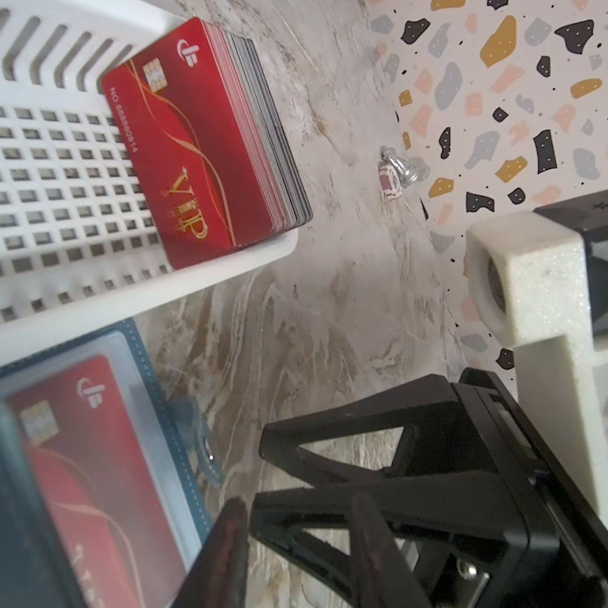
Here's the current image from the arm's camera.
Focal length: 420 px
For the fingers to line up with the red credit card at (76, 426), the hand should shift 7 cm left.
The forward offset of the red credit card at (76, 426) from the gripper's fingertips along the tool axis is 4 cm.
